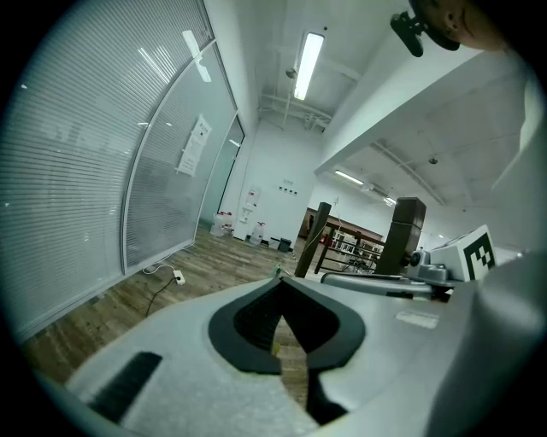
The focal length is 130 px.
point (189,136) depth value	109 centimetres
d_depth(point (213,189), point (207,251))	85 centimetres
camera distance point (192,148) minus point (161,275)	25 centimetres
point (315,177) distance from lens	315 centimetres
